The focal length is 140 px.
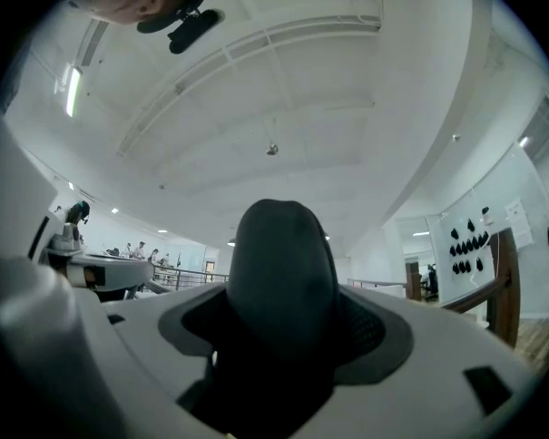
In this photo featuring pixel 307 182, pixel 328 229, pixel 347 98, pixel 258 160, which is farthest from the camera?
pixel 328 229

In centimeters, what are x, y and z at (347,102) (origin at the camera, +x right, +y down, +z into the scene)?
(117.9, -194.4, 165.6)

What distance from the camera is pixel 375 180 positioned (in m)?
2.221

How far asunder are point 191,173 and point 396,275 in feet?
19.047

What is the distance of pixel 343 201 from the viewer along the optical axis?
438.6cm

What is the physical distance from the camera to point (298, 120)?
7.027 ft

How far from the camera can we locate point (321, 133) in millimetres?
2351

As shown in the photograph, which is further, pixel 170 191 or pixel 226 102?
pixel 170 191

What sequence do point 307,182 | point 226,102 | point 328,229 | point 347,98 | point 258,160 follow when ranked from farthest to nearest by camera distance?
point 328,229 > point 307,182 > point 258,160 > point 226,102 > point 347,98

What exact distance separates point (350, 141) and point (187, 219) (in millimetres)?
5839

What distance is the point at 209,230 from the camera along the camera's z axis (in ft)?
18.909

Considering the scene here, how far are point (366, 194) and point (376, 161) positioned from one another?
40.09 inches

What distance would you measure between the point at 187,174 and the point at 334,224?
5995 mm

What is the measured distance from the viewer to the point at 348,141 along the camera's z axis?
2.385 meters

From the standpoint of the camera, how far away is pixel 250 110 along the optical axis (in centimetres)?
204.0

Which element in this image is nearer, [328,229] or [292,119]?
[292,119]

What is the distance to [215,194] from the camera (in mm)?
4579

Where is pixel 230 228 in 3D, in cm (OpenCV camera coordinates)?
(-219.6, 42.8, 658.3)

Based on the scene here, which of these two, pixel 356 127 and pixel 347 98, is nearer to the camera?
pixel 347 98

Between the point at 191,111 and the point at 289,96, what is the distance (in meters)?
1.858

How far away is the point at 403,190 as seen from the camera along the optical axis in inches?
52.68

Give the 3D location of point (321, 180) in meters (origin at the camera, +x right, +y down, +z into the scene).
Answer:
(1.319, -1.111, 3.599)

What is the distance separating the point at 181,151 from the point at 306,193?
3.737 metres
